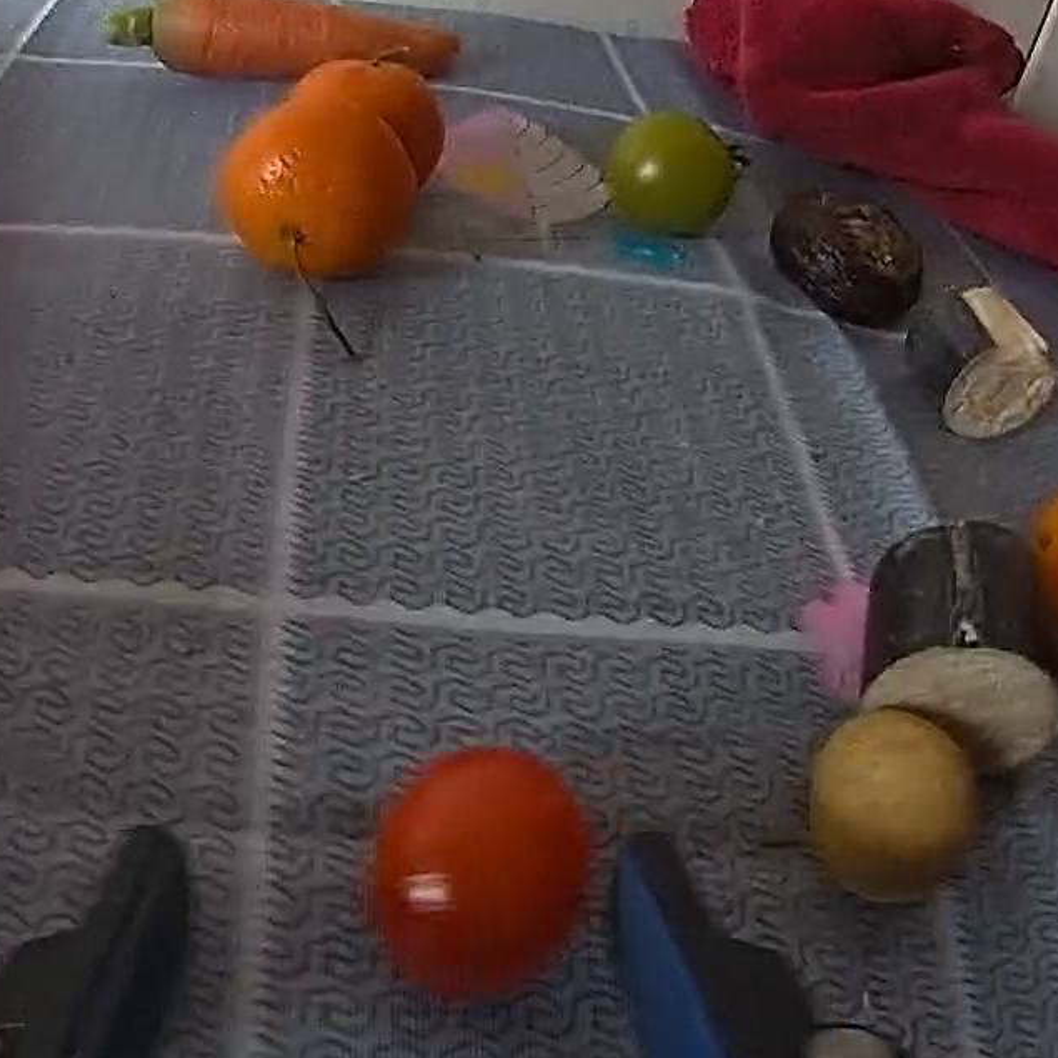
nearer of the red tomato near 482,843 and the green tomato near 667,167:
the red tomato
